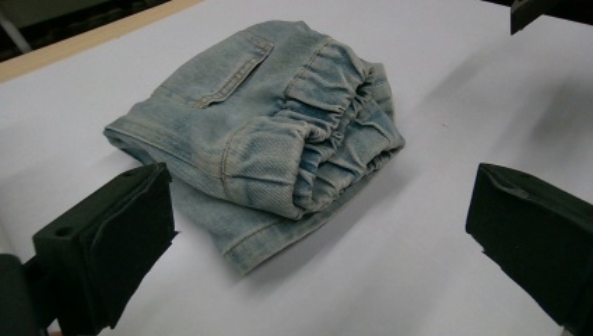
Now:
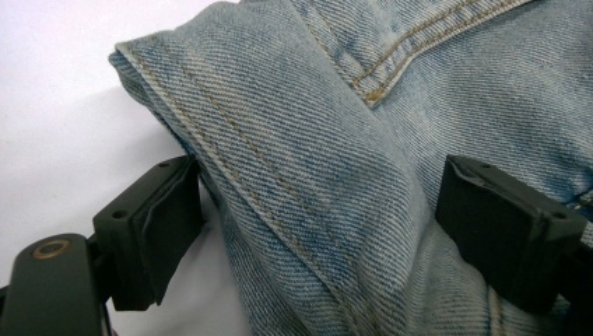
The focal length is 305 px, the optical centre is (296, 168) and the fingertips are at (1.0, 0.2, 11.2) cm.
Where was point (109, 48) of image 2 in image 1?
[102, 128]
